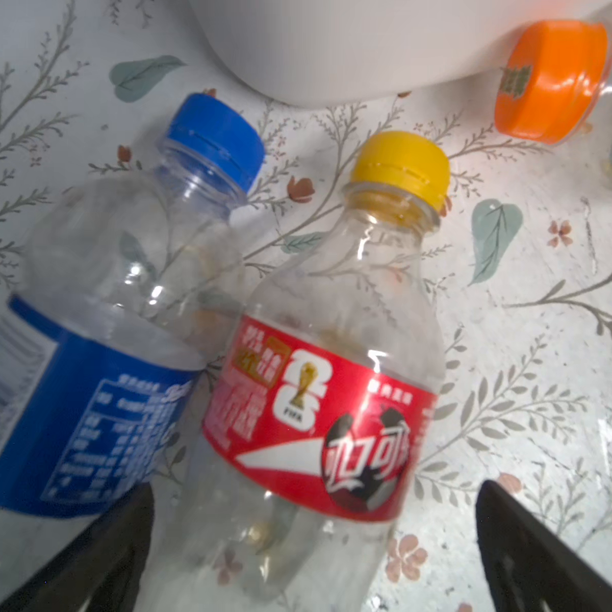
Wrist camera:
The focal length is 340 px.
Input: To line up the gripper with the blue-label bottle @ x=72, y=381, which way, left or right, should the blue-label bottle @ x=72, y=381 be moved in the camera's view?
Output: Right
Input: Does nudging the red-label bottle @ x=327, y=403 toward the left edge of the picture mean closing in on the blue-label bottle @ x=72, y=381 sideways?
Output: Yes
